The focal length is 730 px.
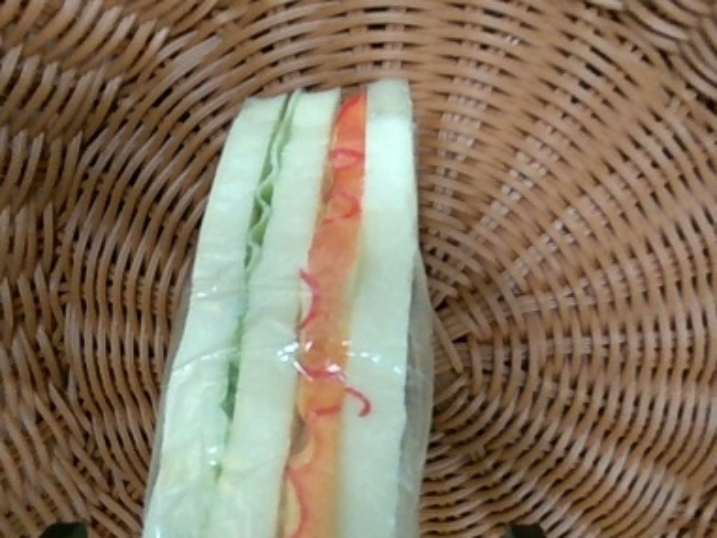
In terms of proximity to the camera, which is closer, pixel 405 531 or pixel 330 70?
pixel 405 531

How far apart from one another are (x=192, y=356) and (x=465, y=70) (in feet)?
0.372

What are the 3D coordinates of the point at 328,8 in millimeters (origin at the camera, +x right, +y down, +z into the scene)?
(-8, -73, 208)

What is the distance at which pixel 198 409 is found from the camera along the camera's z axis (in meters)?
0.143

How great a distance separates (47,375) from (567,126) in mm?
178

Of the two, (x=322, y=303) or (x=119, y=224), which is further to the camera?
(x=119, y=224)

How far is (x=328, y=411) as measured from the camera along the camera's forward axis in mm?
140

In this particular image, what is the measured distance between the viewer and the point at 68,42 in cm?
19.3

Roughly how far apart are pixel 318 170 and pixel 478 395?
96mm

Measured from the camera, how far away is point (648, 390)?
21.8 cm

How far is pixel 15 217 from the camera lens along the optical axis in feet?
0.703

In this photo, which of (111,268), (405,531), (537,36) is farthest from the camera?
(111,268)

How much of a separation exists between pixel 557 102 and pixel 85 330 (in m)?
0.159

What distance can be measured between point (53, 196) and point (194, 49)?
6.1 centimetres

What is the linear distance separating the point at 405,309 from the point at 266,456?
41 mm

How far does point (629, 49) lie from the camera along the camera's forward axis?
20.3 centimetres

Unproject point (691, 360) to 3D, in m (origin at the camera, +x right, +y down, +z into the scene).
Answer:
(0.098, 0.027, 0.213)

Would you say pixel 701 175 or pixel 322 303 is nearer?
pixel 322 303

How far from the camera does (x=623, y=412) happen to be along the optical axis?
0.721 feet

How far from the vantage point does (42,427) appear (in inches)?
9.10

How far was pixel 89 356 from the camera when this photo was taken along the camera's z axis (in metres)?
0.231

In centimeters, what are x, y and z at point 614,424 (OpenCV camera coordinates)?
(7.9, 4.8, 22.2)

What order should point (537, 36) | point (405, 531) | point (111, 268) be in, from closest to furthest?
point (405, 531), point (537, 36), point (111, 268)
